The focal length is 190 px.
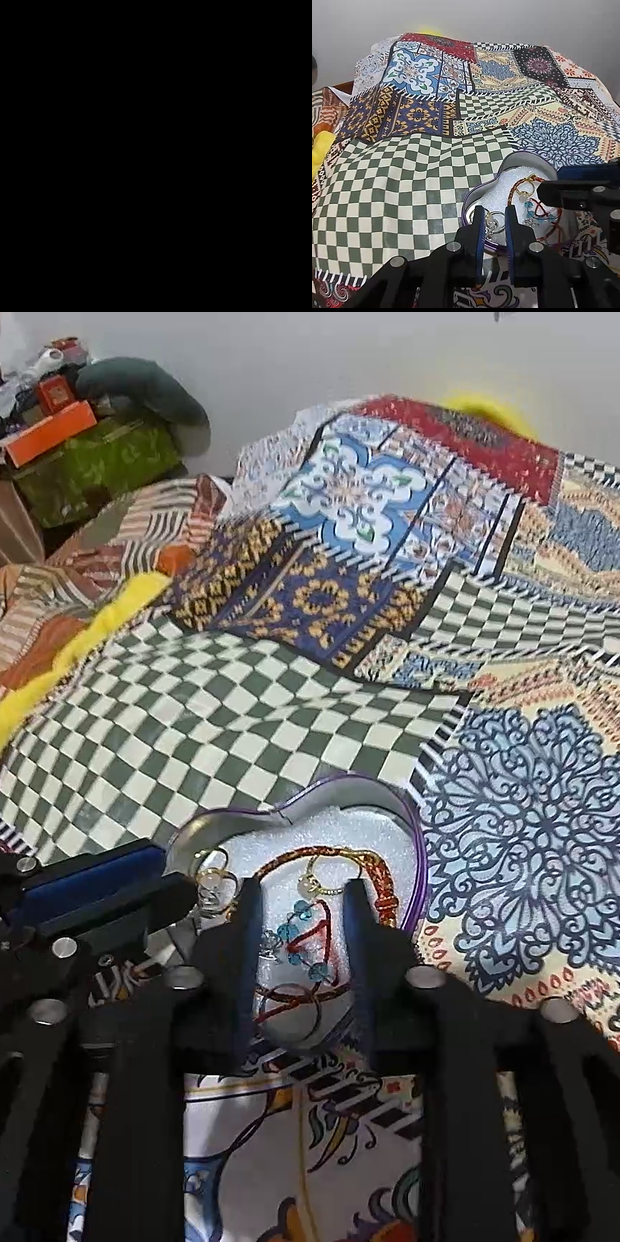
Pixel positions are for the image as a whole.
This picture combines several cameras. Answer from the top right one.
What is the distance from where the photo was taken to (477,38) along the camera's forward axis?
1.115 metres

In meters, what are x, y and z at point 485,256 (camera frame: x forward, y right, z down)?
(0.148, 0.015, 0.092)

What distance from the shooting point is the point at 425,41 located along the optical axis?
1.497ft

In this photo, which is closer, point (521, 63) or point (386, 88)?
point (386, 88)

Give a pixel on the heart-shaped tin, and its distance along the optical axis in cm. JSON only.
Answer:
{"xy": [496, 181], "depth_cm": 16.9}

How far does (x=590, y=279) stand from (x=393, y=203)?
172 millimetres

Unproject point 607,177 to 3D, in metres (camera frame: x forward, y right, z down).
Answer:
(0.096, 0.093, 0.015)

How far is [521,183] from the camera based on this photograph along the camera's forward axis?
16.9cm

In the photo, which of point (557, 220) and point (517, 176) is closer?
point (557, 220)

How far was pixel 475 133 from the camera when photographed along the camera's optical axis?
0.894ft

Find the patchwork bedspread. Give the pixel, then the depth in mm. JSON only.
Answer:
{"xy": [411, 187], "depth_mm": 187}

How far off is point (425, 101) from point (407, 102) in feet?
0.113

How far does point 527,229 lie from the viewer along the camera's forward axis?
89mm

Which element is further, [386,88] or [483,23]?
[483,23]

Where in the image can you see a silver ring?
(496, 222)

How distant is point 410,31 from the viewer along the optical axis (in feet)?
3.276

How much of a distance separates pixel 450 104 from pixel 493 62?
30.5cm

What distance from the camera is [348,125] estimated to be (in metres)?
0.306

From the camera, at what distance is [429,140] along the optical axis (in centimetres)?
25.0
